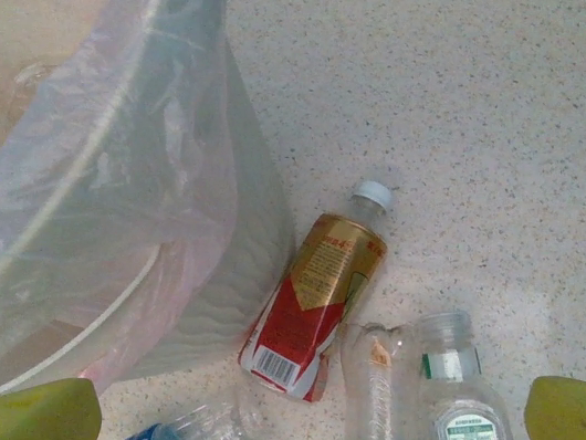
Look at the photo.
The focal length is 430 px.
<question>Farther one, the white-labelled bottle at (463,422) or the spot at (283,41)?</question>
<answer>the spot at (283,41)</answer>
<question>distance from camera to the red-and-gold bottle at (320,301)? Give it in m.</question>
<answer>~0.311 meters</answer>
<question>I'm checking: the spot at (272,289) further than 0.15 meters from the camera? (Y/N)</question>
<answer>Y</answer>
